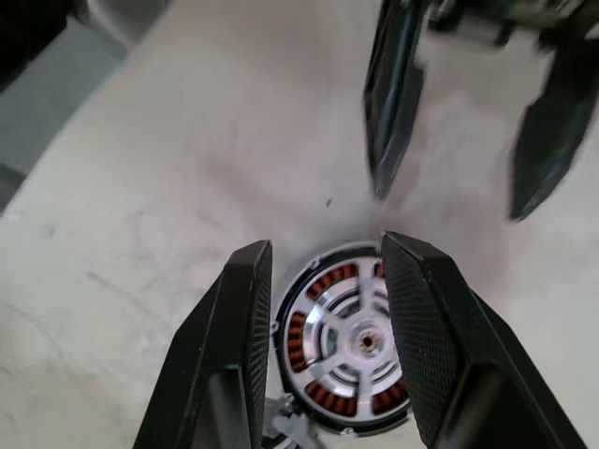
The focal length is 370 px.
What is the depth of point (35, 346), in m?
0.187
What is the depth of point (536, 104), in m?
0.151
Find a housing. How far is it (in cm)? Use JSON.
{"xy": [342, 346], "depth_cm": 18.8}
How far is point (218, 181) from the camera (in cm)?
20.6
